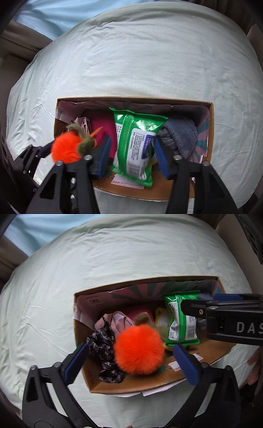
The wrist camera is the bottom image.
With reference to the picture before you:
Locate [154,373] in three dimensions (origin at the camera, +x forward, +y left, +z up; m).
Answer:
(0.152, -0.041, -0.103)

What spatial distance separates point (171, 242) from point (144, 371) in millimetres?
420

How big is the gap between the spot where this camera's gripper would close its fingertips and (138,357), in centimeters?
2.6

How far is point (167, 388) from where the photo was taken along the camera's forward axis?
122mm

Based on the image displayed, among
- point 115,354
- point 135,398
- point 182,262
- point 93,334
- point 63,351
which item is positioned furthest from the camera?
point 182,262

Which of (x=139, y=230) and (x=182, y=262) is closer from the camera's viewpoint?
(x=182, y=262)

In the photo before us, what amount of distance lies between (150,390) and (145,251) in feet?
1.20

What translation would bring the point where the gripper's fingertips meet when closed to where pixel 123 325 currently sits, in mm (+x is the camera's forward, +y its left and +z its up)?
(42, 13, 17)

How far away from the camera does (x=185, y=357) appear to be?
83 mm

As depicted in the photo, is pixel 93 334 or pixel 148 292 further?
pixel 148 292

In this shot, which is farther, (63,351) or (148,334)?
(63,351)

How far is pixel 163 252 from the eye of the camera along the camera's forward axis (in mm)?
285

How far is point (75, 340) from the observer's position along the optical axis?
13.6 centimetres

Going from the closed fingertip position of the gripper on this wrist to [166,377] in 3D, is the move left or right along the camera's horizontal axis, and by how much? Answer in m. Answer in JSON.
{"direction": "right", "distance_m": 0.057}

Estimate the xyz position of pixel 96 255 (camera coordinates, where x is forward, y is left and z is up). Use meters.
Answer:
(0.290, 0.121, 0.203)

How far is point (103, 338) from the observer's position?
160mm

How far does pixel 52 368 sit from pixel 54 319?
250 mm

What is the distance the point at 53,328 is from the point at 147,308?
281mm

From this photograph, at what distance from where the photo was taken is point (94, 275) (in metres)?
0.27

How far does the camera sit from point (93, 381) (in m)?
0.14

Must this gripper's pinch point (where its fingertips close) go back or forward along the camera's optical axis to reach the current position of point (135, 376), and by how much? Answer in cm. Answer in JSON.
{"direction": "forward", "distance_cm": 2.7}

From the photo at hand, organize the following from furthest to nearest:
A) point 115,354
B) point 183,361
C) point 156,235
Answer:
point 156,235 > point 115,354 > point 183,361

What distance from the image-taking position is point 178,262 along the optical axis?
275 millimetres

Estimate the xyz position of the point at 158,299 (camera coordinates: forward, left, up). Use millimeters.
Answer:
(229, -63, 37)

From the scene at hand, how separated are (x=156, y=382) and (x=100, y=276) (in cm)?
28.8

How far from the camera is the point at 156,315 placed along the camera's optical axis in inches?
9.00

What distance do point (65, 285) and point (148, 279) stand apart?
10.68 inches
